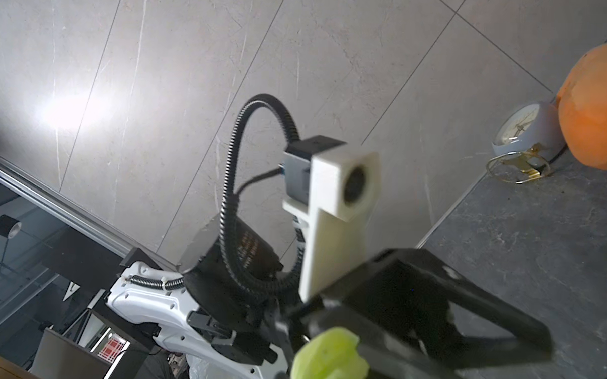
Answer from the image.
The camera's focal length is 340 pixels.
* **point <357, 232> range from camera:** 199mm
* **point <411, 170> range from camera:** 644mm
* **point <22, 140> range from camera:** 711mm
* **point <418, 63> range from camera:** 580mm
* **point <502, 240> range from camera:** 440mm
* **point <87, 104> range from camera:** 667mm
